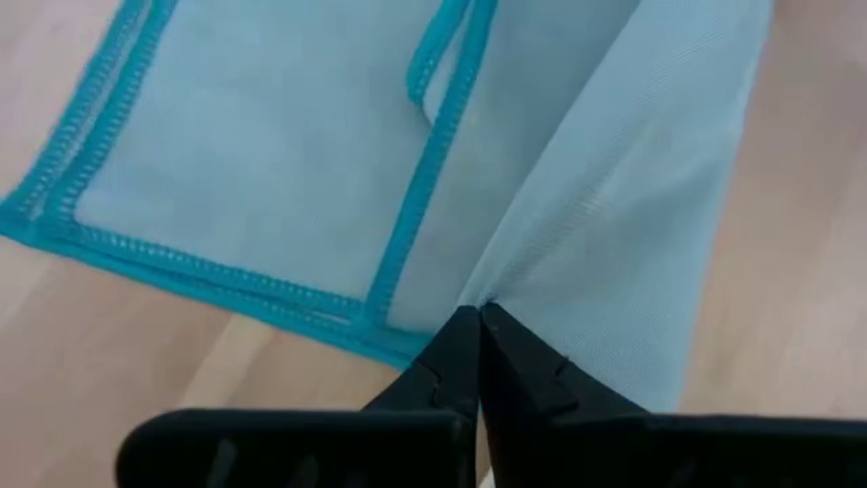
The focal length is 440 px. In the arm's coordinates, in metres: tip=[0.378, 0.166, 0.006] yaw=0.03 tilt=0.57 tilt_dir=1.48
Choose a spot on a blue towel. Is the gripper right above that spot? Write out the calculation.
Blue towel: at (491, 282)
Where the gripper would land: (469, 327)
Gap right in the picture ≈ 0.004 m
Gap up in the picture ≈ 0.012 m
Picture right, in the arm's axes = (cos(yaw), sin(yaw)) = (cos(0.03), sin(0.03)) = (1.000, 0.030)
Picture up, in the arm's axes = (-sin(yaw), cos(yaw)) = (-0.030, 1.000)
Move = gap right × picture right + gap up × picture up = 0.004 × (1.000, 0.030) + 0.012 × (-0.030, 1.000) = (0.004, 0.012) m
Target = tip + move = (0.378, 0.166) + (0.004, 0.012) = (0.382, 0.178) m
Distance to move = √(0.004² + 0.012²) = 0.013 m
Lined up (within 0.02 m)? 0.013 < 0.02, so yes
